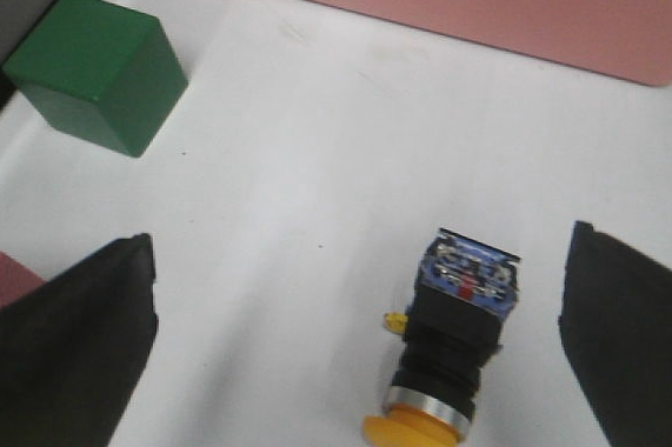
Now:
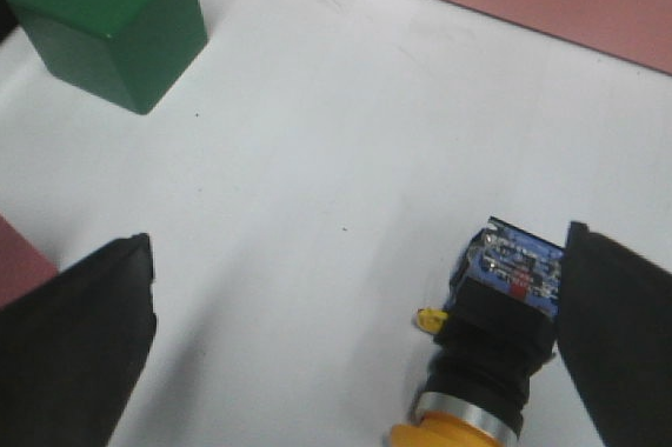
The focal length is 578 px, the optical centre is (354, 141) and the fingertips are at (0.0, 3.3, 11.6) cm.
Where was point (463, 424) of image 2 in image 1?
[422, 414]
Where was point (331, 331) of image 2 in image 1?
[313, 337]
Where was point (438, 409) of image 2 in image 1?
[401, 402]
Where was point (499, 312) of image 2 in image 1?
[450, 313]
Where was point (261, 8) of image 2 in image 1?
[233, 48]
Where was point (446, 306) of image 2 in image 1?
[407, 310]
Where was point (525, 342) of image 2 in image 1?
[474, 338]
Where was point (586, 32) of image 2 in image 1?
[528, 42]
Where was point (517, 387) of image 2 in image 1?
[467, 378]
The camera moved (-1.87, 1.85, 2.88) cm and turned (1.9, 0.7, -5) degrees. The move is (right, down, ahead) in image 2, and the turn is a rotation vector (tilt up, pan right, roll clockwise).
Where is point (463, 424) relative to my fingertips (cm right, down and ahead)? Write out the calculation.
Same point in image 1: (422, 414)
Lens distortion: small
With the camera's turn undone = (422, 414) rotated by (-1.9, -0.7, 5) degrees = (391, 442)
Shift in x = 391 - 463 = -72 px
Pixels from centre = 391 - 354 = 37 px
Depth = (focal length * move right - pixels from centre * move ahead) / shift = (578 * (-1.87) - 37 * 2.88) / (-72) = (-1080.86 - 106.56) / (-72) = -1187.42 / (-72) = 16.5 cm
Right of the camera = (x - centre x) * depth / focal length = (463 - 354) * 16.5 / 578 = 3.1 cm
Down from the camera = (y - centre y) * depth / focal length = (424 - 141) * 16.5 / 578 = 8.1 cm
From the fingertips = (right, down, depth) - fingertips = (3.1, 8.1, 16.5) - (0.0, 3.3, 11.6) = (3.1, 4.8, 4.9) cm
Between the fingers? no
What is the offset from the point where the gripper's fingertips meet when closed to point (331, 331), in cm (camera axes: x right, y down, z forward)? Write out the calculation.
Same point in image 1: (313, 337)
Lens distortion: small
With the camera's turn undone = (313, 337) rotated by (-1.9, -0.7, 5) degrees = (287, 354)
Shift in x = 287 - 331 = -44 px
Pixels from centre = 287 - 354 = -67 px
Depth = (focal length * move right - pixels from centre * move ahead) / shift = (578 * (-1.87) - (-67) * 2.88) / (-44) = (-1080.86 - (-192.96)) / (-44) = -887.9 / (-44) = 20.2 cm
Right of the camera = (x - centre x) * depth / focal length = (331 - 354) * 20.2 / 578 = -0.8 cm
Down from the camera = (y - centre y) * depth / focal length = (331 - 141) * 20.2 / 578 = 6.6 cm
From the fingertips = (right, down, depth) - fingertips = (-0.8, 6.6, 20.2) - (0.0, 3.3, 11.6) = (-0.8, 3.3, 8.6) cm
Between the fingers? no
